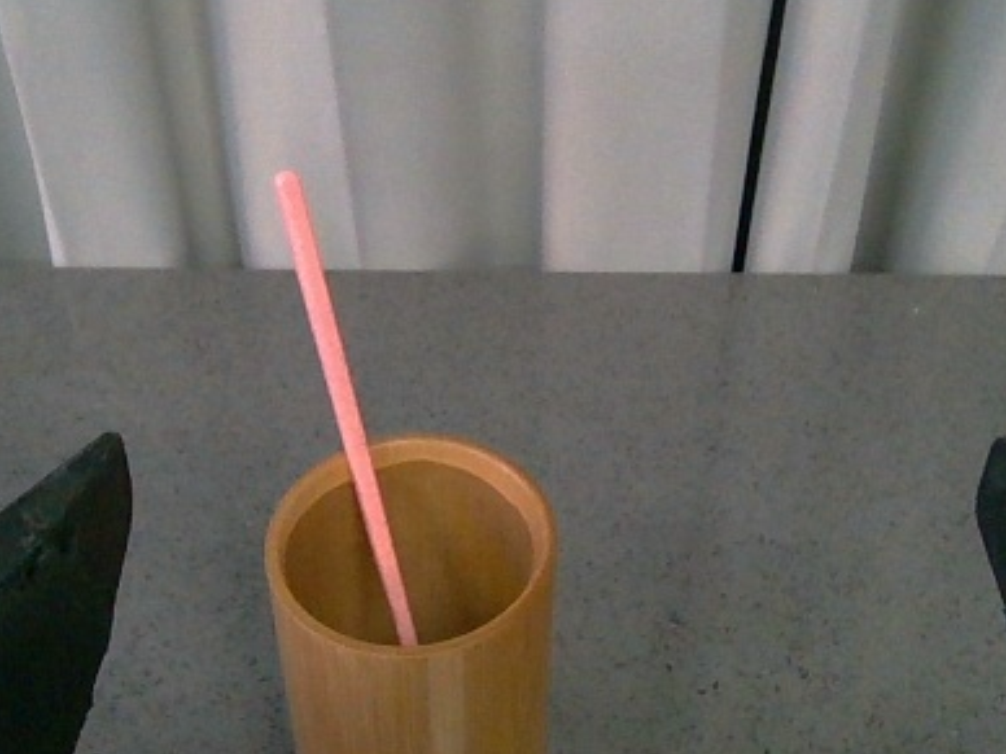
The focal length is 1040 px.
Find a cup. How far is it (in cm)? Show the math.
Position in the image: (423, 739)
Edge pixels: (278, 638), (548, 638)
Span in the image = 548 - 278 = 270 px
Actual span ~ 7.3 cm
Distance = focal length * actual span / span in the image = 1040 * 7.3 / 270 = 28.1 cm
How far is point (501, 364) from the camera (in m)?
0.57
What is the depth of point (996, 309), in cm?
61.3
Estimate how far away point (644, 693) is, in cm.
38.9
